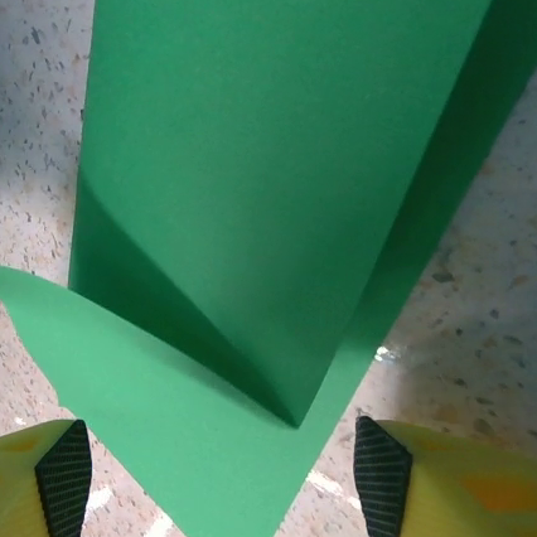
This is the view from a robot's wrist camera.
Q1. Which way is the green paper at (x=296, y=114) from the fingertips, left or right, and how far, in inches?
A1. Right: 0.5 in

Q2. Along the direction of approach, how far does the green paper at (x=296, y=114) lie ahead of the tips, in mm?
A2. 24 mm

